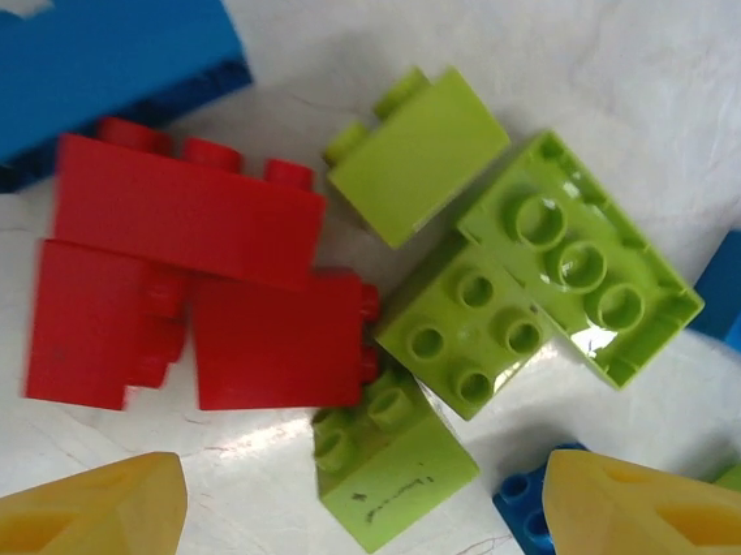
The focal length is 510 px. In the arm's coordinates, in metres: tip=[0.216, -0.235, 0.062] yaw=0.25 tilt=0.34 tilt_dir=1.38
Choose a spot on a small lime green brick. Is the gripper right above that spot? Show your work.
Small lime green brick: pixel (387, 460)
Where the gripper would land: (348, 427)
Offset right in the image ≈ 0.008 m
Offset up in the image ≈ -0.005 m
Image right, in the arm's axes = (cos(yaw), sin(yaw)) = (cos(0.25), sin(0.25)) = (0.969, 0.247)
Image up, in the arm's axes = (-sin(yaw), cos(yaw)) = (-0.247, 0.969)
Move = offset right × image right + offset up × image up = 0.008 × (0.969, 0.247) + (-0.005) × (-0.247, 0.969) = (0.009, -0.003) m
New position = tip + move = (0.216, -0.235) + (0.009, -0.003) = (0.225, -0.238) m
Distance to move = √(0.009² + (-0.003)²) = 0.009 m
Lined up (within 0.02 m)? 0.009 < 0.02, so yes
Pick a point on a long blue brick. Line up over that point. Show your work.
Long blue brick: pixel (82, 56)
Where the gripper would land: (348, 427)
Offset right in the image ≈ -0.046 m
Offset up in the image ≈ 0.075 m
Image right, in the arm's axes = (cos(yaw), sin(yaw)) = (cos(0.25), sin(0.25)) = (0.969, 0.247)
Image up, in the arm's axes = (-sin(yaw), cos(yaw)) = (-0.247, 0.969)
Move = offset right × image right + offset up × image up = -0.046 × (0.969, 0.247) + 0.075 × (-0.247, 0.969) = (-0.063, 0.061) m
New position = tip + move = (0.216, -0.235) + (-0.063, 0.061) = (0.153, -0.174) m
Distance to move = √((-0.063)² + 0.061²) = 0.088 m
Lined up before moving (within 0.02 m)? 0.088 ≥ 0.02, so no
